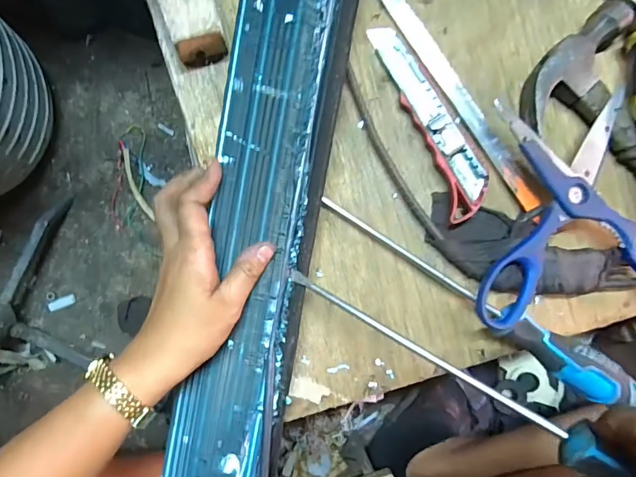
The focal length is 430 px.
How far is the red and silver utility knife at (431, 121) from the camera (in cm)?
33.0
